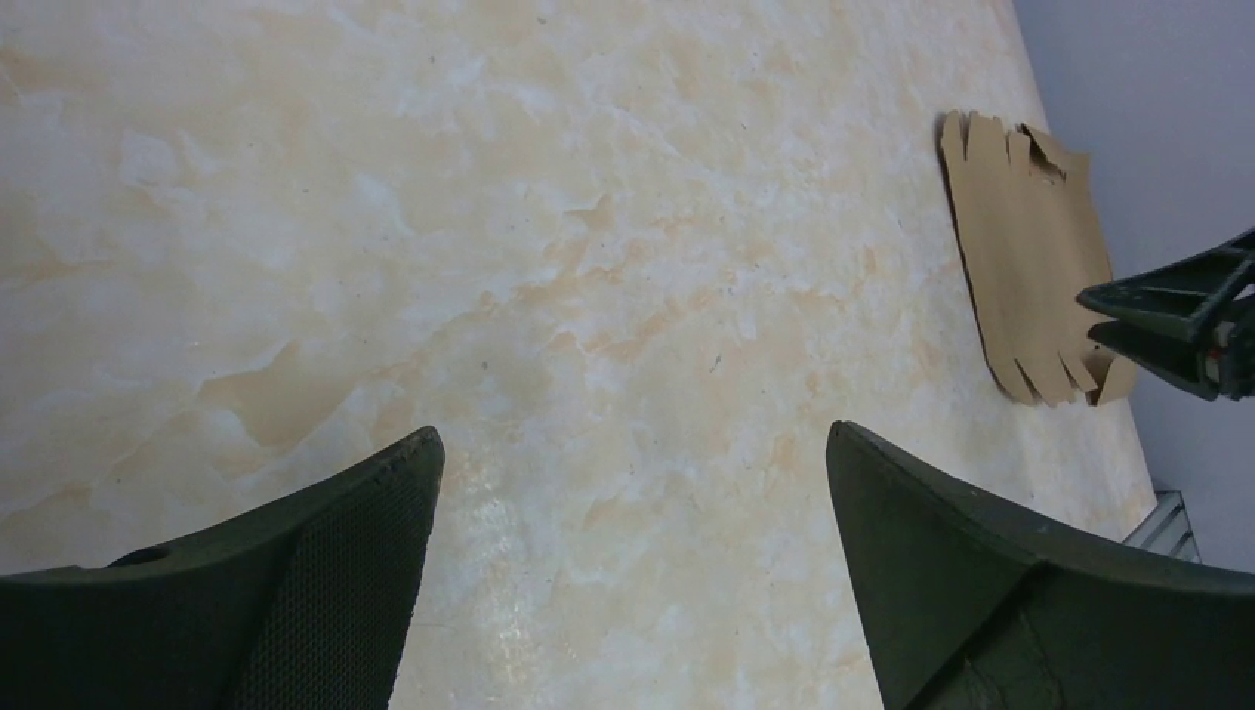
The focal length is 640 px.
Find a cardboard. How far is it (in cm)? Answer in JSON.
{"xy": [1026, 218], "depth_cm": 59.3}
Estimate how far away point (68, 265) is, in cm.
17.2
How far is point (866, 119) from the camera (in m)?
0.452
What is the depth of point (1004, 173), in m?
0.578
